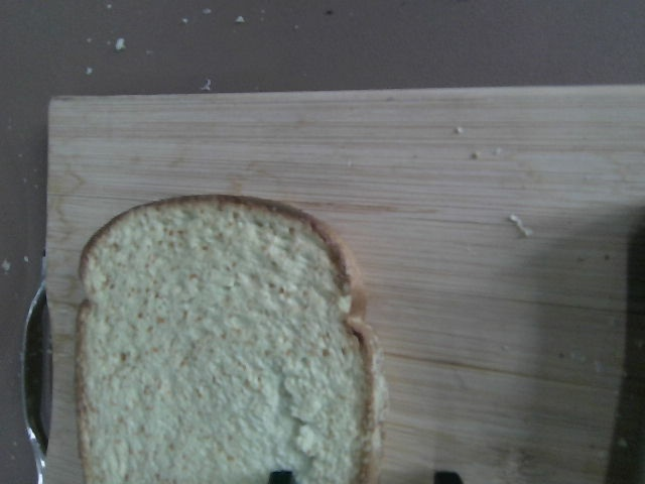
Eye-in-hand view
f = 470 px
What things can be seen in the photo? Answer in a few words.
Bread slice, cutting board, metal handle, crumbs
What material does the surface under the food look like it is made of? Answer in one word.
Wood
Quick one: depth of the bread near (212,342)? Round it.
0.15 m
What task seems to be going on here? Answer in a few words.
Preparing food, perhaps a sandwich
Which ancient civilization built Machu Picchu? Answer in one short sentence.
The Inca built Machu Picchu in the fifteenth century.
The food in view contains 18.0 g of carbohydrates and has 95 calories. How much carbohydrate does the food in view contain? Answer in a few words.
18.0 g
